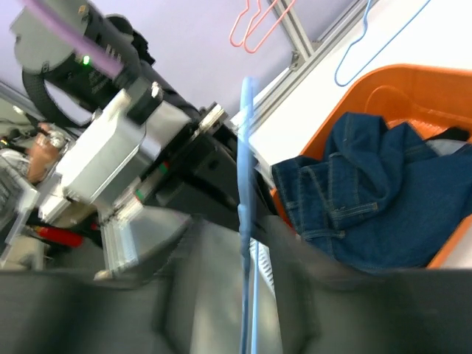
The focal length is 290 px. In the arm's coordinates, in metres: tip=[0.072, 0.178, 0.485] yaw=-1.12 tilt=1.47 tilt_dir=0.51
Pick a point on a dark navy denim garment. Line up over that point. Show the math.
Dark navy denim garment: pixel (369, 177)
Where the gripper would land: (387, 321)
Gap right in the image: about 0.052 m, ignoring height (the point only appears left of the landing spot because of the viewpoint)
Gap up in the image: about 0.149 m
Image right, in the arm's axes = (cos(yaw), sin(yaw)) = (cos(-1.12), sin(-1.12)) = (0.436, -0.900)
Image up, in the arm's axes = (-sin(yaw), cos(yaw)) = (0.900, 0.436)
Move = gap right * image right + gap up * image up = 0.052 * (0.436, -0.900) + 0.149 * (0.900, 0.436) = (0.157, 0.018) m
Goal = tip + move = (0.072, 0.178) + (0.157, 0.018) = (0.229, 0.196) m
Distance to move = sqrt(0.157^2 + 0.018^2) = 0.158 m
Lined up before moving (within 0.02 m)? 0.158 >= 0.02, so no
